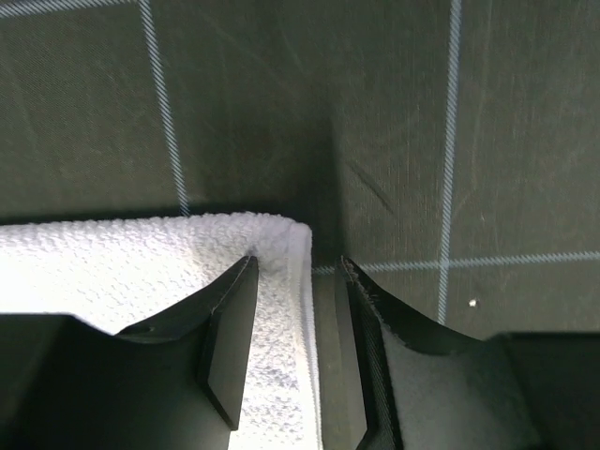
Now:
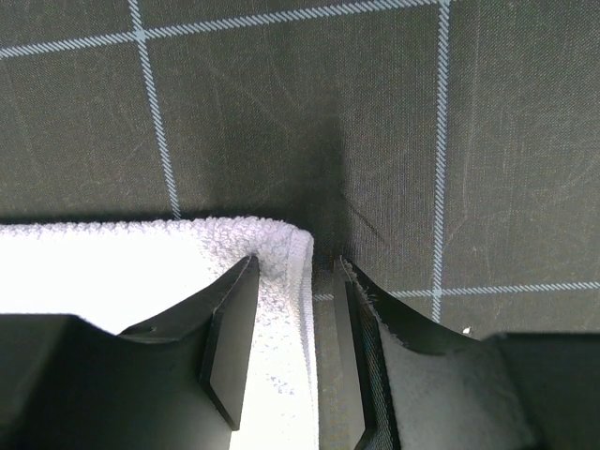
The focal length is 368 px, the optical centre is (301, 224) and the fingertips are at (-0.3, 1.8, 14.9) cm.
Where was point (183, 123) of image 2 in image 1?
[187, 89]
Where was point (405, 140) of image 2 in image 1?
[415, 106]
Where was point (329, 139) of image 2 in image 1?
[337, 105]
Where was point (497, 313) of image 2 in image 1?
[504, 285]
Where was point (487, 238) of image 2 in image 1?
[495, 208]
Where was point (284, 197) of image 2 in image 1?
[290, 167]
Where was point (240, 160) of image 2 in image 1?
[246, 127]
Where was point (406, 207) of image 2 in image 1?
[415, 176]
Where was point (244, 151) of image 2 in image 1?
[251, 117]
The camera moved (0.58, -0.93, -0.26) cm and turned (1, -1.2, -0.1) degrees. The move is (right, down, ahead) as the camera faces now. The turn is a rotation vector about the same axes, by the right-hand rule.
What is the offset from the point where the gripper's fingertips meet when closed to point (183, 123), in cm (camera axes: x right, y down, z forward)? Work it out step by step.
Same point in image 1: (187, 89)
Lens distortion: small
With the camera's turn undone = (187, 89) rotated by (-1, 1.2, 0.1) degrees = (196, 97)
Parallax in y = 97 - 123 = -26 px
Pixels from centre = 97 - 224 = -127 px
Depth = (focal length × move down - pixels from centre × move ahead) / parallax = (368 × (-0.93) - (-127) × (-0.26)) / (-26) = (-342.24 - 33.02) / (-26) = -375.26 / (-26) = 14.4 cm
Right of the camera = (x - centre x) × depth / focal length = (183 - 301) × 14.4 / 368 = -4.6 cm
Down from the camera = (y - centre y) × depth / focal length = (123 - 224) × 14.4 / 368 = -4.0 cm
From the fingertips = (right, down, depth) - fingertips = (-4.6, -4.0, 14.4) - (-0.3, 1.8, 14.9) = (-4.3, -5.8, -0.5) cm
Would closing now pinch that exact spot? no
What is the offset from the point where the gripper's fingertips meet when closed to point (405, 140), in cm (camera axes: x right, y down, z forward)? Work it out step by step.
Same point in image 1: (415, 106)
Lens distortion: small
With the camera's turn undone = (415, 106) rotated by (-1, 1.2, 0.1) degrees = (423, 112)
Parallax in y = 112 - 140 = -28 px
Pixels from centre = 112 - 224 = -112 px
Depth = (focal length × move down - pixels from centre × move ahead) / parallax = (368 × (-0.93) - (-112) × (-0.26)) / (-28) = (-342.24 - 29.12) / (-28) = -371.36 / (-28) = 13.3 cm
Right of the camera = (x - centre x) × depth / focal length = (405 - 301) × 13.3 / 368 = 3.8 cm
Down from the camera = (y - centre y) × depth / focal length = (140 - 224) × 13.3 / 368 = -3.0 cm
From the fingertips = (right, down, depth) - fingertips = (3.8, -3.0, 13.3) - (-0.3, 1.8, 14.9) = (4.1, -4.8, -1.6) cm
Would closing now pinch that exact spot? no
